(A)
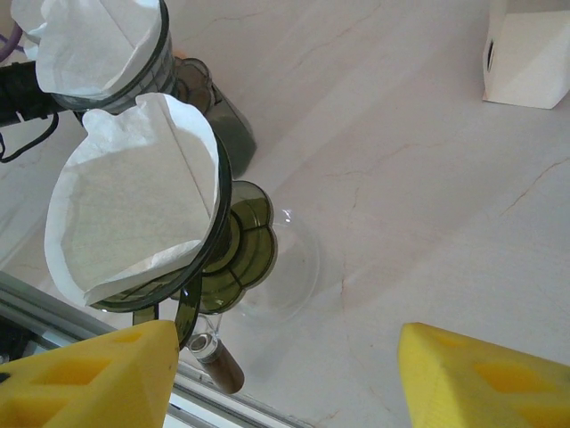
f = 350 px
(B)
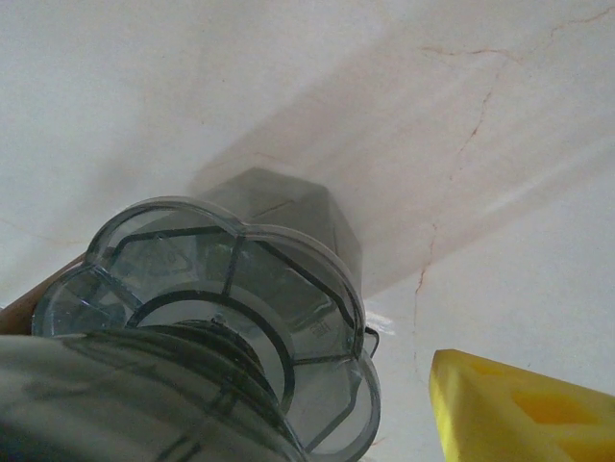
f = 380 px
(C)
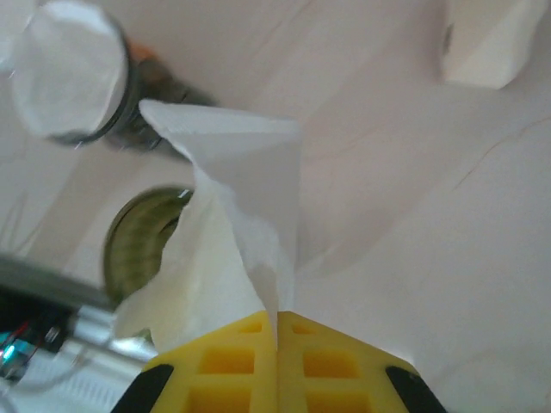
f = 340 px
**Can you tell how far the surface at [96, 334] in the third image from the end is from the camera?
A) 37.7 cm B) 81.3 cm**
A

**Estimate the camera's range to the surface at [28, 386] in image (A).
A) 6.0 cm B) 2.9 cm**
A

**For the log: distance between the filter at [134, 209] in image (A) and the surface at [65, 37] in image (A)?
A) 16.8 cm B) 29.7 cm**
A

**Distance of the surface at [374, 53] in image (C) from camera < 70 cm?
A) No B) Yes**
B

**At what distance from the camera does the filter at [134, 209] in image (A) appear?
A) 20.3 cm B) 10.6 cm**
A

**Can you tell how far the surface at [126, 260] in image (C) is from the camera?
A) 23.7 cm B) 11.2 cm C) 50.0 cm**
A

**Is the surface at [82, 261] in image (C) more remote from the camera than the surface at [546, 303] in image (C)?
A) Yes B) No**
A

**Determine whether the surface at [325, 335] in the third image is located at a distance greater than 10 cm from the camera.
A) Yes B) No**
B

